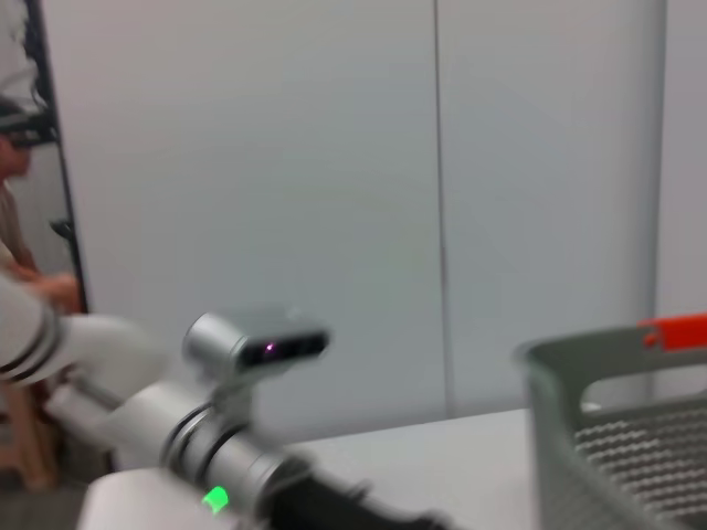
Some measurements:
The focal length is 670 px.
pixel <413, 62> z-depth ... 717 millimeters
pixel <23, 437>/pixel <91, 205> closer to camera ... Pixel <91, 205>
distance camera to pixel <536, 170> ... 779 millimeters
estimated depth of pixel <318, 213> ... 738 millimeters
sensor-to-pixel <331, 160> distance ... 727 millimeters
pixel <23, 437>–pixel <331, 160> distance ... 1605 millimeters
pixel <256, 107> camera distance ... 697 millimeters
